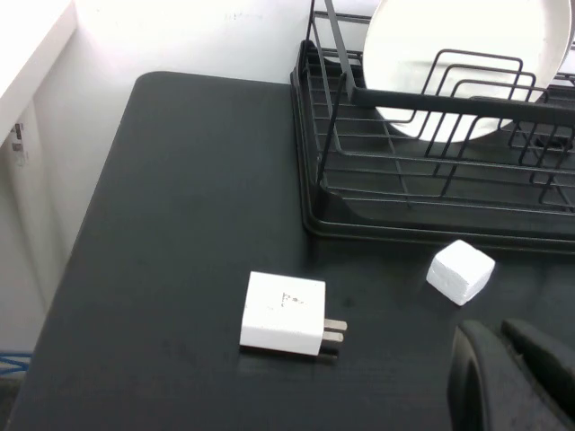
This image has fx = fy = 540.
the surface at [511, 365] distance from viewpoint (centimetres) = 9
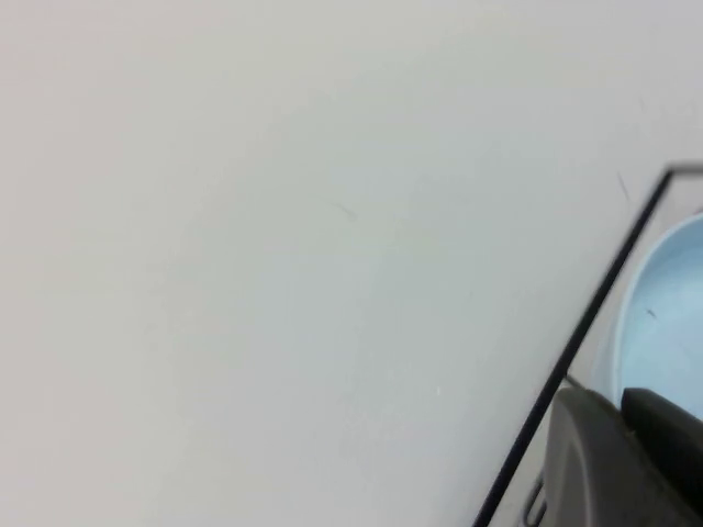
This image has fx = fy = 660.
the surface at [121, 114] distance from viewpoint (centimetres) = 35
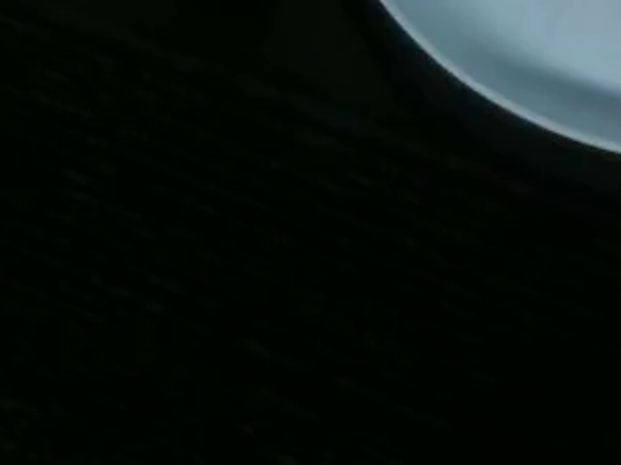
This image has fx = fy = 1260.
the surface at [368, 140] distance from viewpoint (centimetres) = 32
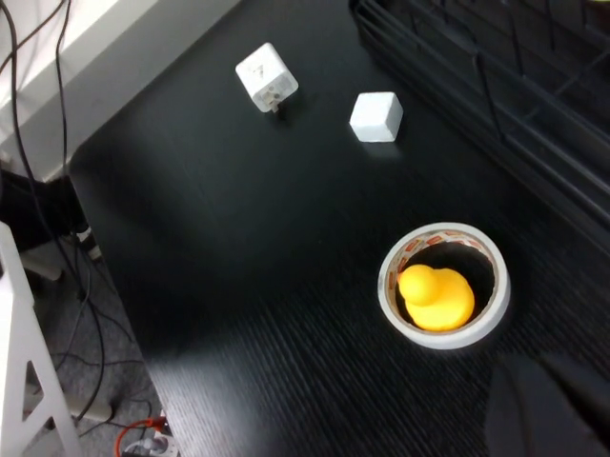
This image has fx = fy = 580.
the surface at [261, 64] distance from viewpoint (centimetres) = 60
